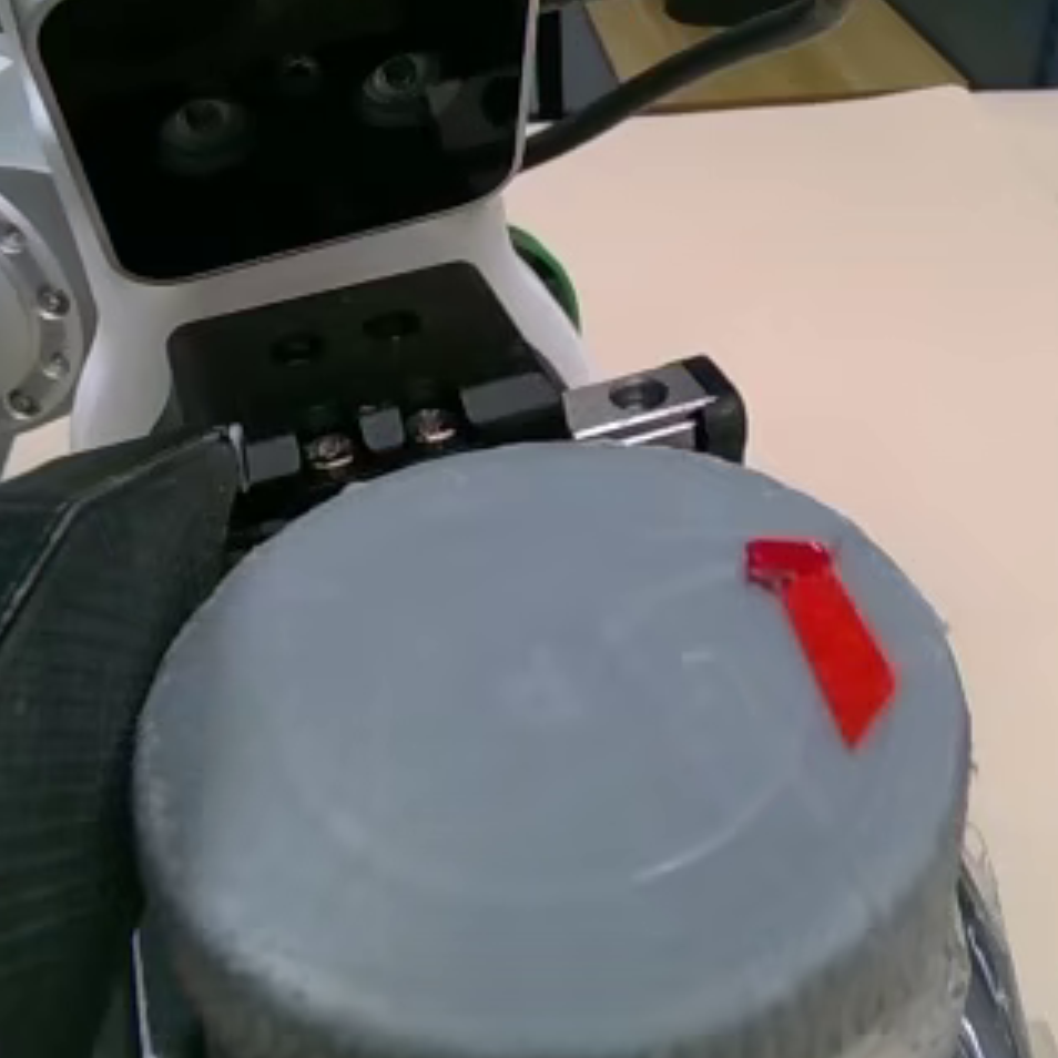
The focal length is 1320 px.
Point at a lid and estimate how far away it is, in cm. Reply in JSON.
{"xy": [530, 863], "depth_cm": 6.7}
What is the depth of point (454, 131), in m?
0.130
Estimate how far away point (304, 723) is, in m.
0.076
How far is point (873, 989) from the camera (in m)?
0.066
